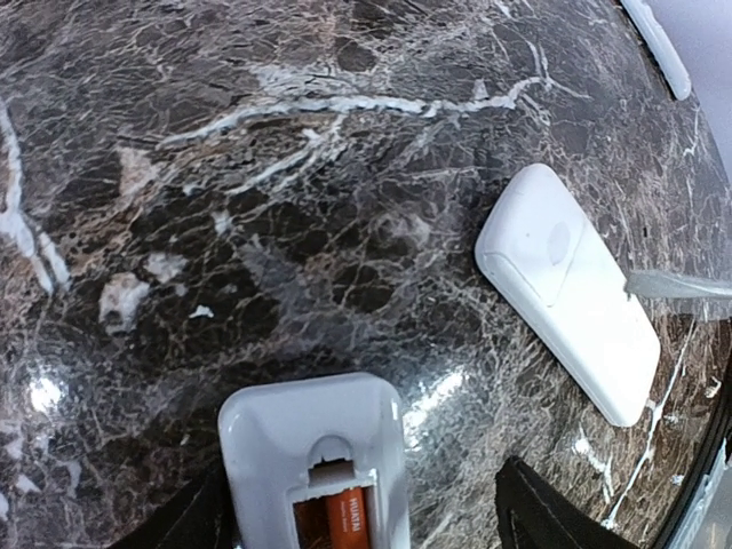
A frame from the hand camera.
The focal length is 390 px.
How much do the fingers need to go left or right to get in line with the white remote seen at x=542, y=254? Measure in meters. 0.064 right
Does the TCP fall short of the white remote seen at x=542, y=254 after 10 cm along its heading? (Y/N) N.
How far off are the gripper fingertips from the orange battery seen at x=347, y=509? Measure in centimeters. 0.8
